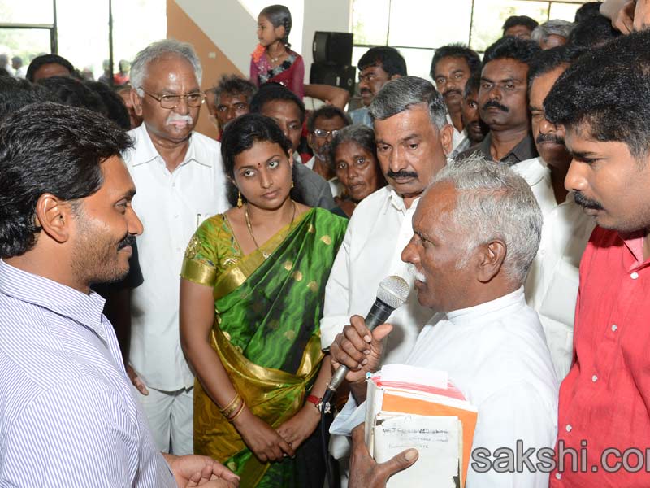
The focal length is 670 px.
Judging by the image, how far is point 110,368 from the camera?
4.30 ft

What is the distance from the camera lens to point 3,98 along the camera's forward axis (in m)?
2.18

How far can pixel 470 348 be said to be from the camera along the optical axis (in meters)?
1.58

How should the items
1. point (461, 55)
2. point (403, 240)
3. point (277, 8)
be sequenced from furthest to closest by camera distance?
point (277, 8) → point (461, 55) → point (403, 240)

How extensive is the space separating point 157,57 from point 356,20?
8.94 m

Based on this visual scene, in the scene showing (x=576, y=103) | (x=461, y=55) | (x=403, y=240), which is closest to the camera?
(x=576, y=103)

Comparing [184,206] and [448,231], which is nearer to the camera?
[448,231]

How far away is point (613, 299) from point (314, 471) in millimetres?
1539

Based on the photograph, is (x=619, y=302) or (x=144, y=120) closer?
(x=619, y=302)

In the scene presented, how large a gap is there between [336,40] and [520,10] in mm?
5834

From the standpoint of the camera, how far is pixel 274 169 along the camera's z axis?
2601 mm

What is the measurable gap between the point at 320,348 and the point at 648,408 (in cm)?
145

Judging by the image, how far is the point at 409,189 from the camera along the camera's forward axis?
2364 millimetres

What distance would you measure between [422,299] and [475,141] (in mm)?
2333

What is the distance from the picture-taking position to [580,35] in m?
2.83

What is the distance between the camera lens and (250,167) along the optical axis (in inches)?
102

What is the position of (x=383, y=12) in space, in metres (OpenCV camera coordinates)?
(1.00, -3.99, 11.50)

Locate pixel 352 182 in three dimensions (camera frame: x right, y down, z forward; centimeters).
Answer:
(15, -33, 359)

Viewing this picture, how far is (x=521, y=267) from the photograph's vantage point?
1.59 m

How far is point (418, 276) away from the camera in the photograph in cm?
171

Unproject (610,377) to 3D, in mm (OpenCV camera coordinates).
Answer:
(624, 292, 1465)

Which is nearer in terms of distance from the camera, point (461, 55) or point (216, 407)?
point (216, 407)

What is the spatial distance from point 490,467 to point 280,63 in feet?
16.8
